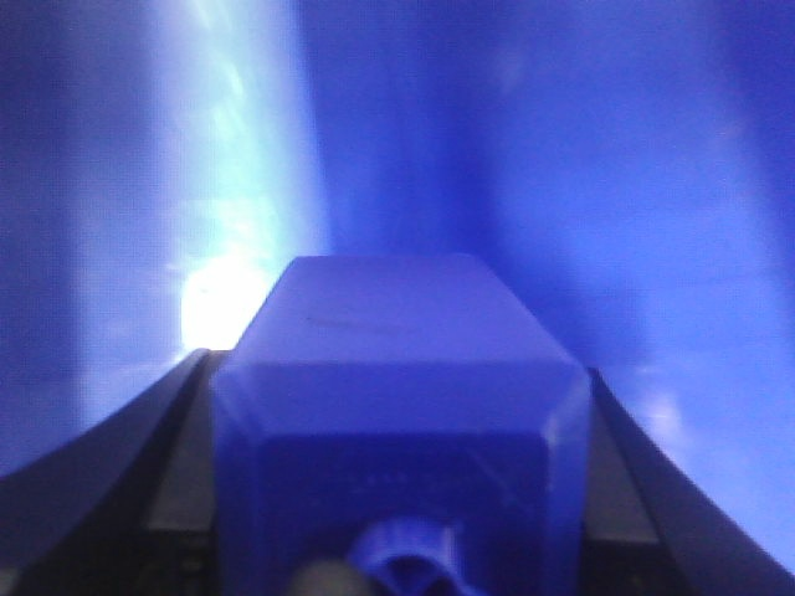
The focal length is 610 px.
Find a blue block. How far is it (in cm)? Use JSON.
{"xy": [401, 415], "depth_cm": 6.9}
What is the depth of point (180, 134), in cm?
24.0
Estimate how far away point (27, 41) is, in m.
0.241
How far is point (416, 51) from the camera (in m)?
0.255
